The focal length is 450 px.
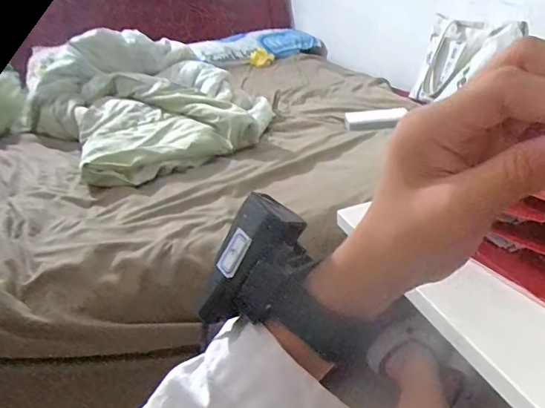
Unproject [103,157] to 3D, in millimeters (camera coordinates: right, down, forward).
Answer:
(-392, -108, 1044)

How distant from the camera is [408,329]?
87.3 centimetres

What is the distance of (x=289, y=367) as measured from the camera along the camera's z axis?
8.59 inches

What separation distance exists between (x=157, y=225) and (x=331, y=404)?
0.676m

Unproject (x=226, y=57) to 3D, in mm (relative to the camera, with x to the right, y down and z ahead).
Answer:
(-199, -629, 1928)

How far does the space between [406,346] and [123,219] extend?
2.003 ft

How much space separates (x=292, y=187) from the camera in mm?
931

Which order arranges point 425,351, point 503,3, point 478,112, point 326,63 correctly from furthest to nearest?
1. point 326,63
2. point 503,3
3. point 425,351
4. point 478,112

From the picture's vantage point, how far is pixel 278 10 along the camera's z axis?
7.619 ft

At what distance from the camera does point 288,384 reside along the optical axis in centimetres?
21.9

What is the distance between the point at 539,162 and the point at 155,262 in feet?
2.191

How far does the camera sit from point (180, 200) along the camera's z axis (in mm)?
922

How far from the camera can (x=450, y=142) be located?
171 millimetres

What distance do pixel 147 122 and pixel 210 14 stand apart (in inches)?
48.19

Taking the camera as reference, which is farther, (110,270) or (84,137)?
(84,137)

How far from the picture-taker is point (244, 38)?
1983mm

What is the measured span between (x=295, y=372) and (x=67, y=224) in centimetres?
71.8

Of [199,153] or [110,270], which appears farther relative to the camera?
[199,153]

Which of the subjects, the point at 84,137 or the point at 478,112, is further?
the point at 84,137

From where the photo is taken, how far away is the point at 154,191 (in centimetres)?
99.4

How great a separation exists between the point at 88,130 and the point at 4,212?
315 millimetres

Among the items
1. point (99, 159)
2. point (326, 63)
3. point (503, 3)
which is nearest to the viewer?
point (99, 159)

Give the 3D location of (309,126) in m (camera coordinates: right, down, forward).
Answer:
(0.105, -0.218, 1.261)
